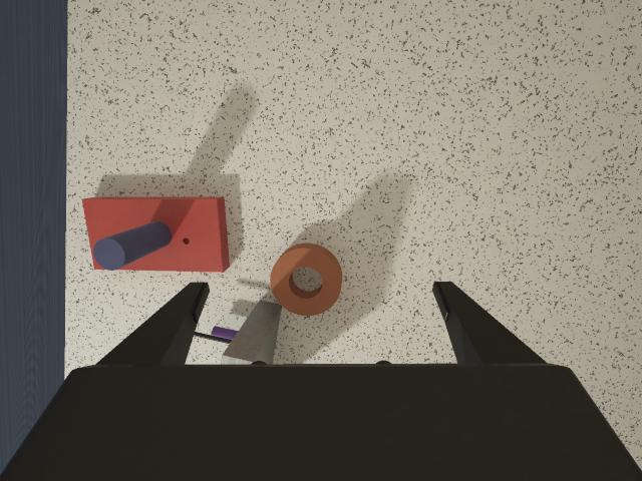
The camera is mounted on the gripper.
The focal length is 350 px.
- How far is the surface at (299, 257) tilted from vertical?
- 90°
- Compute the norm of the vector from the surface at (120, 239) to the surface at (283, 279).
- 13.8 cm
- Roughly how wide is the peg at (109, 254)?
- 2.6 cm
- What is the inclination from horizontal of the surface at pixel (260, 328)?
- 90°
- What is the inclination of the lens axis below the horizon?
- 75°
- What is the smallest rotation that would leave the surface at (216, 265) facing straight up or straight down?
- 0°
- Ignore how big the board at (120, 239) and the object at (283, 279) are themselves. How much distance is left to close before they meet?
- 4.6 cm
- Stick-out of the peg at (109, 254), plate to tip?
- 6.9 cm
